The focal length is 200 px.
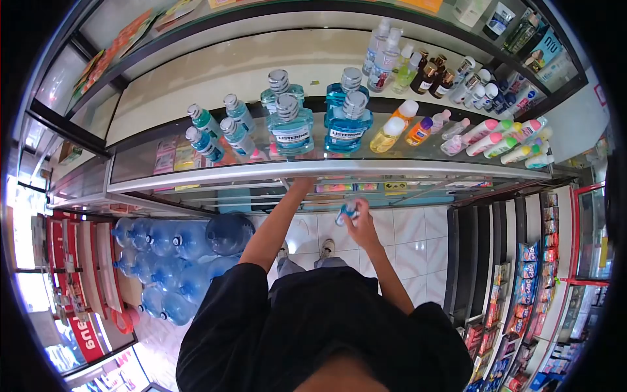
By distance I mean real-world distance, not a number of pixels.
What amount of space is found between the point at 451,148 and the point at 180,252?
1.427 m

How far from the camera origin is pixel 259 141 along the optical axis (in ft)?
2.028

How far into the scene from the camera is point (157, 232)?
43.27 inches

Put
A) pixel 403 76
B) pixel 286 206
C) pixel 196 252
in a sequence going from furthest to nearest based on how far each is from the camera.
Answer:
pixel 196 252 → pixel 286 206 → pixel 403 76

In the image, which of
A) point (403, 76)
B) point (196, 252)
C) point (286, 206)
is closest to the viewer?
point (403, 76)

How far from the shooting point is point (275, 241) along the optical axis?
416mm

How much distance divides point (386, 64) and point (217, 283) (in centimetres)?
50.8

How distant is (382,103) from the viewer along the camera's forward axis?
44.6 cm

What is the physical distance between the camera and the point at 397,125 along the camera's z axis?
313 millimetres

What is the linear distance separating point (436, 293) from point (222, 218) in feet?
5.693

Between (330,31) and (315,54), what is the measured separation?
131 millimetres

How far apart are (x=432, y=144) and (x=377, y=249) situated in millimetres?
331

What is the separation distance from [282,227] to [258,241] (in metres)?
0.064

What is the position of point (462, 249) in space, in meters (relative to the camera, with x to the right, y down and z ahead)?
(1.143, 0.380, 1.199)

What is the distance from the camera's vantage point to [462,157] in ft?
1.433

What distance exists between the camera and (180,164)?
2.063 ft

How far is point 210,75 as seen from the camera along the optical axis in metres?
0.374

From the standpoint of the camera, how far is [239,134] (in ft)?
1.091

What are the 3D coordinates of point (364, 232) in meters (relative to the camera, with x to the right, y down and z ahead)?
(0.133, 0.084, 0.507)

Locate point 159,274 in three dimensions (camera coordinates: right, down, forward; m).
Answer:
(-1.020, 0.488, 0.965)

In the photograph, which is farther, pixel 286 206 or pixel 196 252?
pixel 196 252

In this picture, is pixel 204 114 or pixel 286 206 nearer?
pixel 204 114
